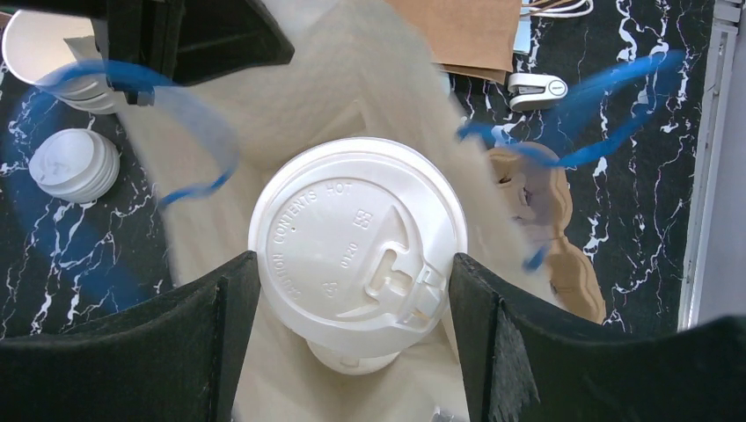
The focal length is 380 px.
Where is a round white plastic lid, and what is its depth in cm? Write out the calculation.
Location: (358, 228)
Opposite edges: (321, 346), (389, 140)
Span in pixels = sqrt((389 - 321)**2 + (346 - 140)**2) = 217 px
Physical span ~ 8.4 cm
Distance from the camera = focal length * physical span / span in pixels = 380 * 8.4 / 217 = 14.7 cm
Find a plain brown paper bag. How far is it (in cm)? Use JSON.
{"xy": [467, 28], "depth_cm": 43.9}
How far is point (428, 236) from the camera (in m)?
0.138
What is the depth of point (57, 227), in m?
0.466
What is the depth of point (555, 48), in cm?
49.2
